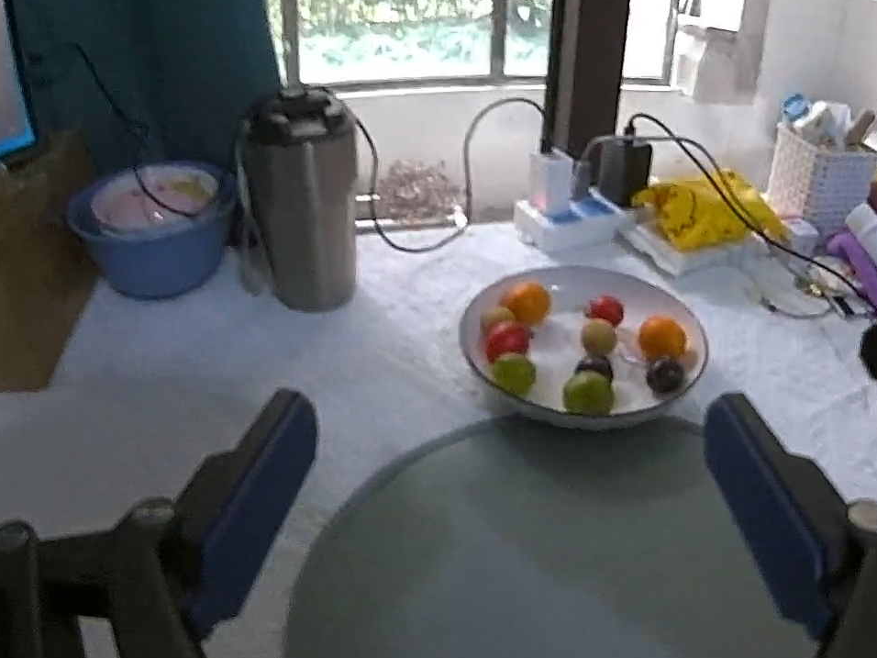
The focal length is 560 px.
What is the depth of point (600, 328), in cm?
39.6
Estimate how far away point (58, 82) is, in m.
0.413
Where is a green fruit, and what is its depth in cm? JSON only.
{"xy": [588, 394], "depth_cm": 33.2}
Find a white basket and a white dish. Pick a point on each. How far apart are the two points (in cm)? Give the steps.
White basket: pixel (817, 186), depth ≈ 53.1 cm
White dish: pixel (557, 352), depth ≈ 40.9 cm
Difference in the image plane ≈ 32.8 cm
Depth difference = 53.1 - 40.9 = 12.2 cm
Distance = √(difference in the image plane² + depth difference²) = √(32.8² + 12.2²) = 35.0 cm
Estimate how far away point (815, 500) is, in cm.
7.7
